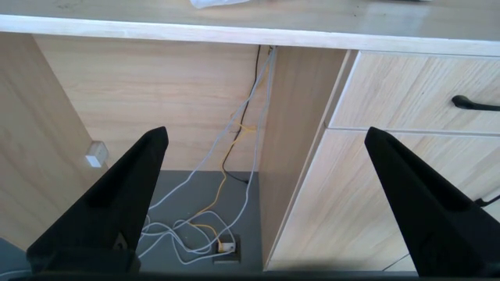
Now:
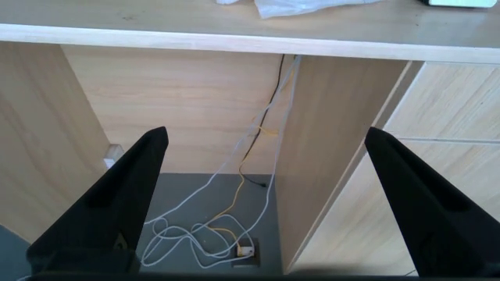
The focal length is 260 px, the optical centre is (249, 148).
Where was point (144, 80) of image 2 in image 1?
[122, 76]
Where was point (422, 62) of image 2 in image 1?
[357, 51]
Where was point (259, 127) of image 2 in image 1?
[240, 123]
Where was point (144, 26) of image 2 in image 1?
[77, 15]
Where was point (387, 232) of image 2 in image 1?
[356, 225]
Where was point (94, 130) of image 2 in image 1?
[74, 127]
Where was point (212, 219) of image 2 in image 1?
[195, 216]
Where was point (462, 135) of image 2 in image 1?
[413, 126]
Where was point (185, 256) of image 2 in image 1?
[166, 252]
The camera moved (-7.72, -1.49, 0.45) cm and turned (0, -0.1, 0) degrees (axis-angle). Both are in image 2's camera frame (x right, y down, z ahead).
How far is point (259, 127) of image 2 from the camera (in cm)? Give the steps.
Same point in image 1: (240, 123)
Lens distortion: small
Corrected for the turn = (240, 123) rotated by (0, 0.1, 0) degrees = (240, 123)
Shift in x = 240 - 259 = -19 px
Pixels from centre = 240 - 249 = -9 px
Depth = (focal length × move right - pixels from centre × move ahead) / shift = (260 × (-7.72) - (-9) × 0.45) / (-19) = (-2007.2 - (-4.05)) / (-19) = -2003.15 / (-19) = 105.4 cm
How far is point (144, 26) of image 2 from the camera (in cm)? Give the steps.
Same point in image 1: (77, 15)
Lens distortion: small
Corrected for the turn = (77, 15) rotated by (0, 0.1, 0) degrees = (78, 15)
Shift in x = 78 - 144 = -66 px
Pixels from centre = 78 - 249 = -171 px
Depth = (focal length × move right - pixels from centre × move ahead) / shift = (260 × (-7.72) - (-171) × 0.45) / (-66) = (-2007.2 - (-76.95)) / (-66) = -1930.25 / (-66) = 29.2 cm
